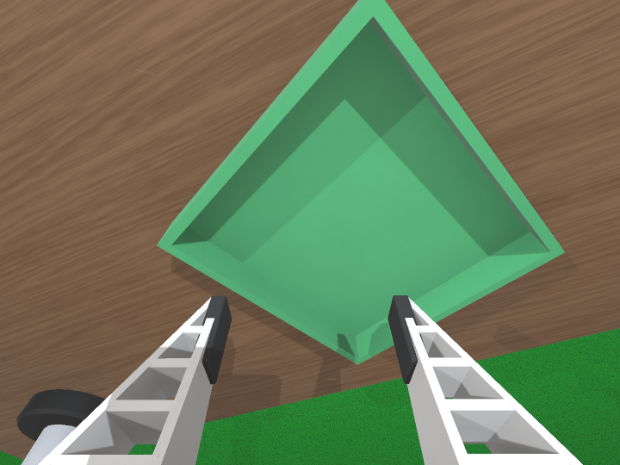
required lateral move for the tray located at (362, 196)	Right
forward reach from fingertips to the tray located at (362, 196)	5.8 cm
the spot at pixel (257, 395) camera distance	29.4 cm
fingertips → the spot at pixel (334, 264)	6.5 cm
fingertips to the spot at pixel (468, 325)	16.4 cm
